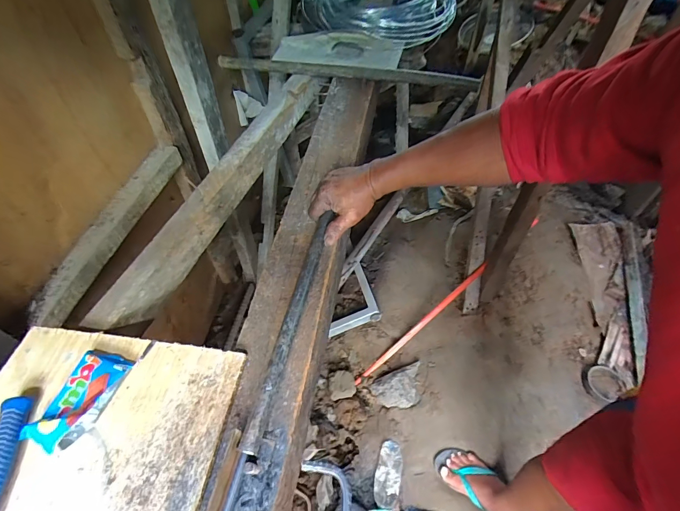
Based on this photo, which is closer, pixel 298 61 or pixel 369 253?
pixel 298 61

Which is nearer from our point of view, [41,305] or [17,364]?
[17,364]

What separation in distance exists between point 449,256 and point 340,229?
1.088 m

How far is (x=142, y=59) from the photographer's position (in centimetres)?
85.4

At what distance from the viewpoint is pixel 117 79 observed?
0.842 meters

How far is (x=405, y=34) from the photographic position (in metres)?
1.031

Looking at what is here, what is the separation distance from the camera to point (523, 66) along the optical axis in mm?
1327

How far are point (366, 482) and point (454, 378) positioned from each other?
431 mm

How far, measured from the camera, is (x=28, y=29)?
62.0 centimetres

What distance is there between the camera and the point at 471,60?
6.730ft

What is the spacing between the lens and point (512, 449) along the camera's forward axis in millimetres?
1099

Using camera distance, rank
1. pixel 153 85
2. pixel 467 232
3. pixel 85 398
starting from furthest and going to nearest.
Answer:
pixel 467 232, pixel 153 85, pixel 85 398

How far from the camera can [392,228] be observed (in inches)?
64.05

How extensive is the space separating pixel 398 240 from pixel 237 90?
0.940 m

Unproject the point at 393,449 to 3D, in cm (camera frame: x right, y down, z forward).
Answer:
(16.5, 59.8, 110.2)

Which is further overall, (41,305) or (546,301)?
(546,301)

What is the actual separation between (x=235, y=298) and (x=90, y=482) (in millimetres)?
1189

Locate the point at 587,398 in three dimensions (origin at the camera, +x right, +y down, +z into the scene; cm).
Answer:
(80.3, 46.2, 115.5)

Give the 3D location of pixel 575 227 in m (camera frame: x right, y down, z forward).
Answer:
(0.980, -0.117, 1.485)

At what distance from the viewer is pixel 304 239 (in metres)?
0.581

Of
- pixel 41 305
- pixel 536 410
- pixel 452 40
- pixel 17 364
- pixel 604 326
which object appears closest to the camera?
pixel 17 364

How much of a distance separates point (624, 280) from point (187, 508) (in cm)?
159.8

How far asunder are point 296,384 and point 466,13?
266.3 centimetres
